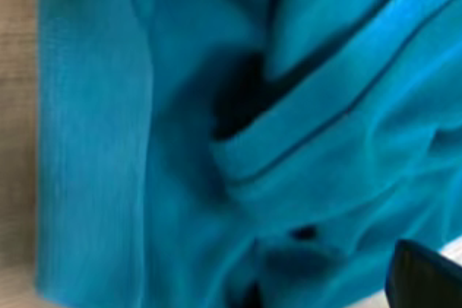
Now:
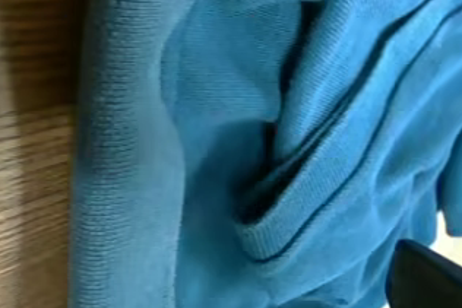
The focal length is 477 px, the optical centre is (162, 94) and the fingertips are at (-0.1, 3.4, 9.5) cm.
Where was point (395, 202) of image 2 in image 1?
[403, 155]
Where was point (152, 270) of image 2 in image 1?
[119, 170]
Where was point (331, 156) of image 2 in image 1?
[319, 89]
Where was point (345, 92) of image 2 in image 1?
[346, 31]
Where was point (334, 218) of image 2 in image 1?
[321, 155]
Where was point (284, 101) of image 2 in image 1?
[270, 27]
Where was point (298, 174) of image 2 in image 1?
[279, 100]
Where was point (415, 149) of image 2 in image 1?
[434, 104]
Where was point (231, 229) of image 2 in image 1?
[207, 148]
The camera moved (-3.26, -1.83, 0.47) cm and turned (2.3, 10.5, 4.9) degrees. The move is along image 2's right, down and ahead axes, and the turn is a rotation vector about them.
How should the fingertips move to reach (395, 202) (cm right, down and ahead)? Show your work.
Match in image 1: (403, 155)
Lens distortion: small
Corrected for the turn = (403, 155) rotated by (-2.3, -10.5, -4.9) degrees = (307, 154)
Shift in x = 307 - 395 = -88 px
Pixels from centre = 307 - 162 = 145 px
Depth = (focal length * move right - pixels from centre * move ahead) / shift = (477 * (-3.26) - 145 * 0.47) / (-88) = (-1555.02 - 68.15) / (-88) = -1623.17 / (-88) = 18.4 cm
Right of the camera = (x - centre x) * depth / focal length = (395 - 162) * 18.4 / 477 = 9.0 cm
Down from the camera = (y - centre y) * depth / focal length = (202 - 94) * 18.4 / 477 = 4.2 cm
From the fingertips = (right, down, depth) - fingertips = (9.0, 4.2, 18.4) - (-0.1, 3.4, 9.5) = (9.1, 0.8, 8.9) cm
Would the fingertips close on that exact spot? no
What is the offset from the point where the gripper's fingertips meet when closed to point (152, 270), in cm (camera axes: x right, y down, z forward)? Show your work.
Match in image 1: (119, 170)
Lens distortion: small
Corrected for the turn = (119, 170) rotated by (-2.3, -10.5, -4.9) degrees = (36, 200)
Shift in x = 36 - 152 = -116 px
Pixels from centre = 36 - 162 = -126 px
Depth = (focal length * move right - pixels from centre * move ahead) / shift = (477 * (-3.26) - (-126) * 0.47) / (-116) = (-1555.02 - (-59.22)) / (-116) = -1495.8 / (-116) = 12.9 cm
Right of the camera = (x - centre x) * depth / focal length = (152 - 162) * 12.9 / 477 = -0.3 cm
Down from the camera = (y - centre y) * depth / focal length = (270 - 94) * 12.9 / 477 = 4.8 cm
From the fingertips = (right, down, depth) - fingertips = (-0.3, 4.8, 12.9) - (-0.1, 3.4, 9.5) = (-0.2, 1.4, 3.4) cm
Would the fingertips close on that exact spot? no
